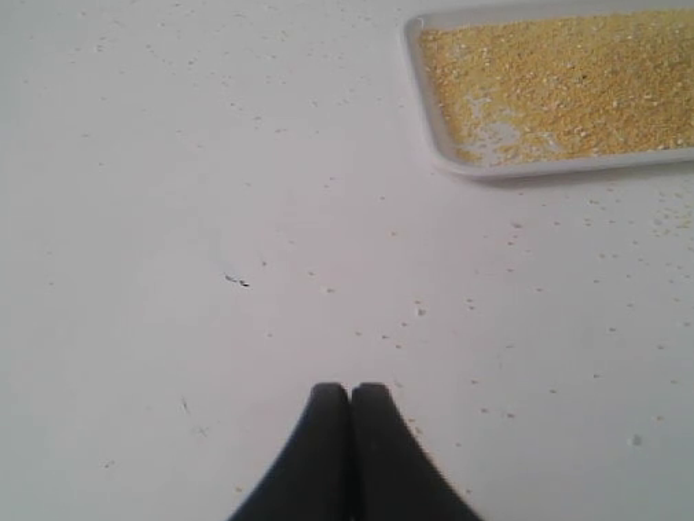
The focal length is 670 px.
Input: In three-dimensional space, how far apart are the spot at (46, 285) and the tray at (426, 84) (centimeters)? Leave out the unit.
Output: 25.6
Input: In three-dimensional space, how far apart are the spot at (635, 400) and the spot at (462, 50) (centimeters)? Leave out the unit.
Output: 27.9
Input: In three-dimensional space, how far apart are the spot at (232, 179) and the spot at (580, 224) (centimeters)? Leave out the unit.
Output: 18.9
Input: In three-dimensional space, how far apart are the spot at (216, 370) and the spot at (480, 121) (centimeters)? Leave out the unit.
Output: 22.0
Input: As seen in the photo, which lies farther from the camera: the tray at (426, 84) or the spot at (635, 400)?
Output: tray at (426, 84)
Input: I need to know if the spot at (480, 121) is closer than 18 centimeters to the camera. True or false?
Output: False
